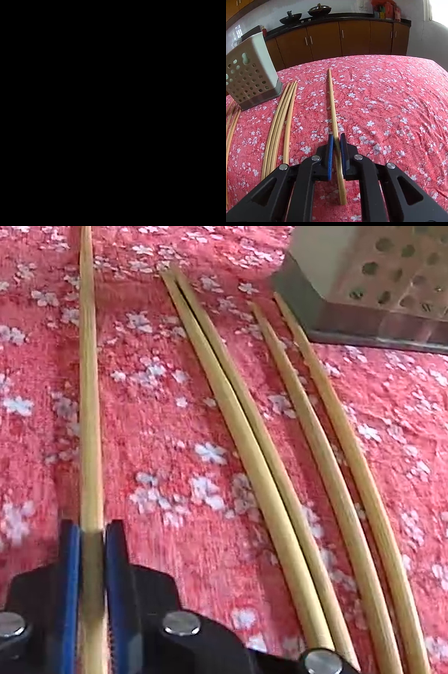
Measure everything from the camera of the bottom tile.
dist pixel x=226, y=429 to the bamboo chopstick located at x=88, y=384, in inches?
~2.1 inches

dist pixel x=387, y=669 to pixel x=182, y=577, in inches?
~3.0 inches

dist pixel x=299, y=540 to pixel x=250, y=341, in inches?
~3.9 inches

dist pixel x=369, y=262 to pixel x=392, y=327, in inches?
~2.0 inches

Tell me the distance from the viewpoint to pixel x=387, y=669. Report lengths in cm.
~13.1 centimetres

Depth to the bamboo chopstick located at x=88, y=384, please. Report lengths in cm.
~15.8 centimetres

